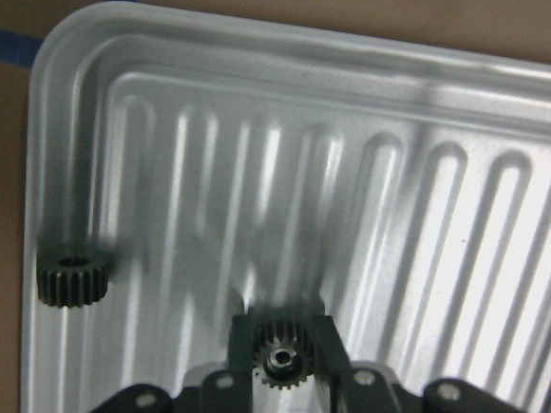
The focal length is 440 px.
Operator: depth of the small black gear at column 72, row 280
Robot: Roughly 14.1 cm.
Operator: Measure the width of the small black gear at column 72, row 280 from the image.
Robot: I'd say 2.2 cm.
